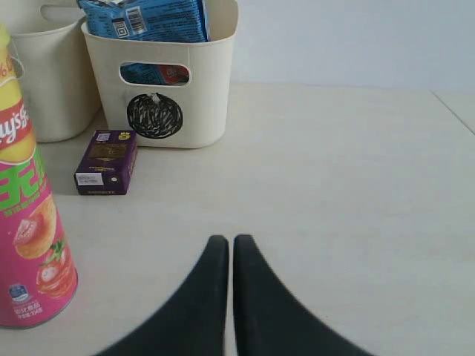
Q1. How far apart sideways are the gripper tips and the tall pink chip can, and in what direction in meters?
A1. Probably 0.133 metres left.

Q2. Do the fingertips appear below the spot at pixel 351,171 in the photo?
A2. Yes.

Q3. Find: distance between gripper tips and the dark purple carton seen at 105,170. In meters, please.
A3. The dark purple carton is 0.298 metres away.

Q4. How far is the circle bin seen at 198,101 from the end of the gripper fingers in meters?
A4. roughly 0.330 metres

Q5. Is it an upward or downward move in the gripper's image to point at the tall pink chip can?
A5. Move down in the image.

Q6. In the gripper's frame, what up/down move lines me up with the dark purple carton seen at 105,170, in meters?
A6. It's 0.071 metres down in the gripper's frame.

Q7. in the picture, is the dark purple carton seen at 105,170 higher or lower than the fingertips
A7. In the picture, the dark purple carton seen at 105,170 appears higher than the fingertips.

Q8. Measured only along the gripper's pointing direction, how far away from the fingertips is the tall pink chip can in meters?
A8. About 0.109 metres, forward only.

